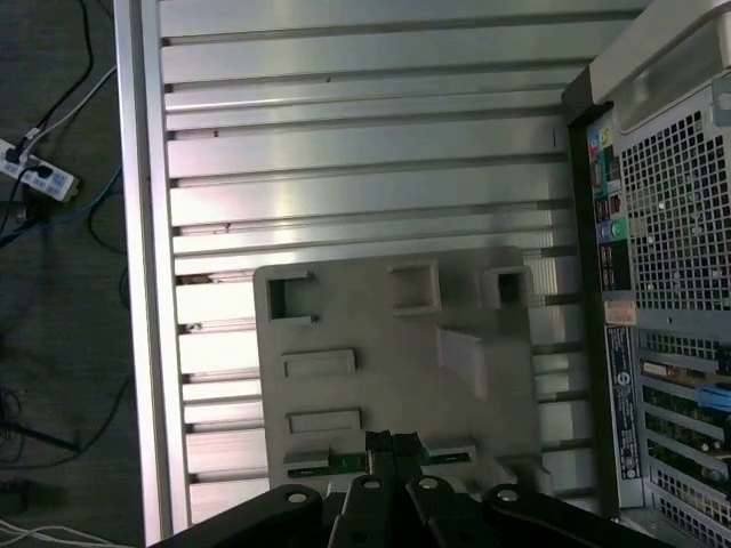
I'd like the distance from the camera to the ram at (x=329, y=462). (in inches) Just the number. 13.3
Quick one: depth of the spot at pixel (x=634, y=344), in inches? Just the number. 13.7
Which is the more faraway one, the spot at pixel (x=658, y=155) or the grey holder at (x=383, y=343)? grey holder at (x=383, y=343)
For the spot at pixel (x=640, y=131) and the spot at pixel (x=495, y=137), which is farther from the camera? spot at pixel (x=495, y=137)
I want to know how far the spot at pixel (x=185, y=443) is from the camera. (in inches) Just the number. 14.2
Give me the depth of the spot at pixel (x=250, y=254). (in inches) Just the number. 14.5
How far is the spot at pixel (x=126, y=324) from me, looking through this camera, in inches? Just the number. 46.1
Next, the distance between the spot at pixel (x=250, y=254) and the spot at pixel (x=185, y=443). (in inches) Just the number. 6.3
